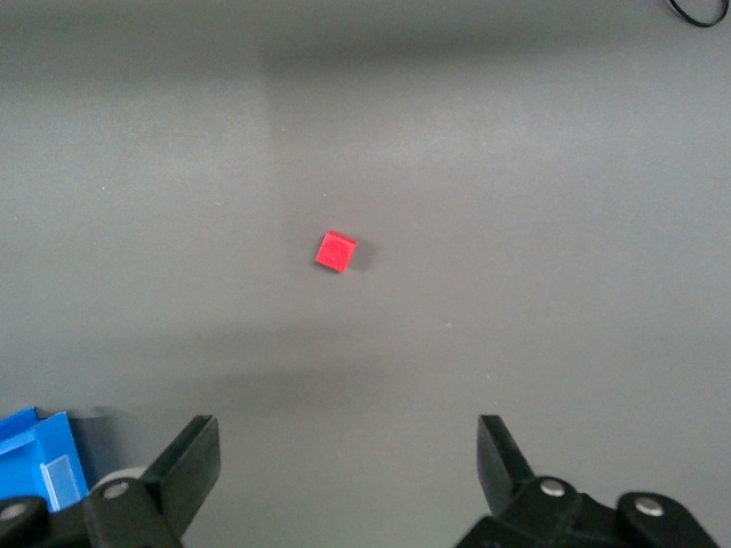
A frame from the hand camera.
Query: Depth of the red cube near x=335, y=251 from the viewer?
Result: 0.526 m or so.
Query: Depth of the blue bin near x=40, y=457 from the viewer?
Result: 0.475 m or so.
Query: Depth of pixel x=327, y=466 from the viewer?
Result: 0.584 m or so.
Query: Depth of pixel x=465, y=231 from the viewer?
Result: 0.539 m or so.
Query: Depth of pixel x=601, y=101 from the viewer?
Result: 0.512 m or so.
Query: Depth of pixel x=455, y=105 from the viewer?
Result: 0.517 m or so.
